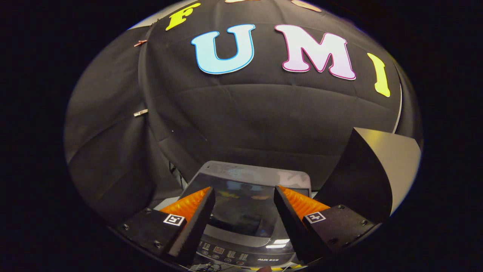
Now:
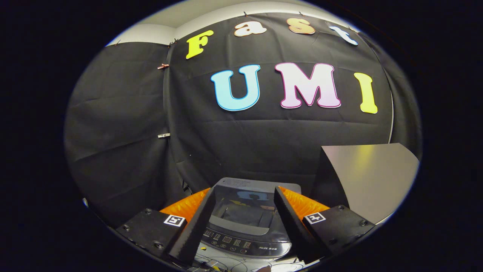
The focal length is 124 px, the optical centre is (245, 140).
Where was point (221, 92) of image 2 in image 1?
[203, 54]
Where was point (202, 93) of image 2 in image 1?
[180, 58]
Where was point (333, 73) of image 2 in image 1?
[347, 46]
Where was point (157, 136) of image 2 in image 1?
[134, 114]
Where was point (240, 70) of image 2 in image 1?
[228, 30]
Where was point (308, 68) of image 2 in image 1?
[317, 34]
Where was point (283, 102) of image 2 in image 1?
[285, 64]
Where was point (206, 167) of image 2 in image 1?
[190, 145]
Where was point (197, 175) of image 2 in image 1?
[182, 153]
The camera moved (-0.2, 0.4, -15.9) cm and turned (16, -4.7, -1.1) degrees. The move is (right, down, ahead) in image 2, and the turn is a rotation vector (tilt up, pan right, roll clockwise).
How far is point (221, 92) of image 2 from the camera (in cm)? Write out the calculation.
In image 1: (203, 54)
Lens distortion: too large to triangulate
Estimated depth ≈ 70.6 cm
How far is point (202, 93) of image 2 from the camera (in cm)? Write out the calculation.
In image 1: (180, 58)
Lens distortion: too large to triangulate
Estimated depth ≈ 78.3 cm
